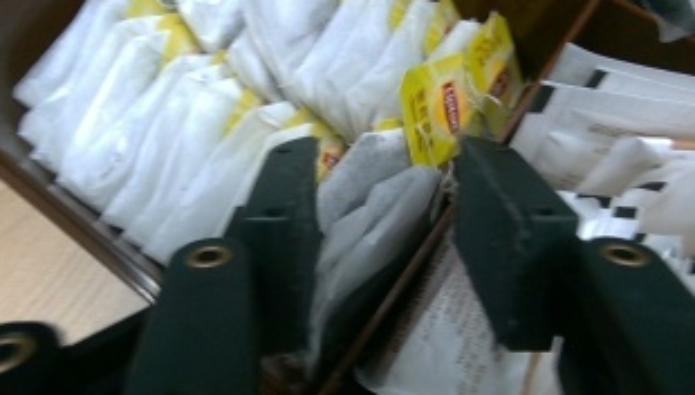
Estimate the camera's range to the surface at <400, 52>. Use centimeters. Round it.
14 cm
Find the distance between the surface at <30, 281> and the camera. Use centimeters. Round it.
16 cm
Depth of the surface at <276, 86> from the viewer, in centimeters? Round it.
14 cm
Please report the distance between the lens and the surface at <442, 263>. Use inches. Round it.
5 in
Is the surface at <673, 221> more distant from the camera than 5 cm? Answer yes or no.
yes
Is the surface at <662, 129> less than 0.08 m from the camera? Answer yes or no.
no
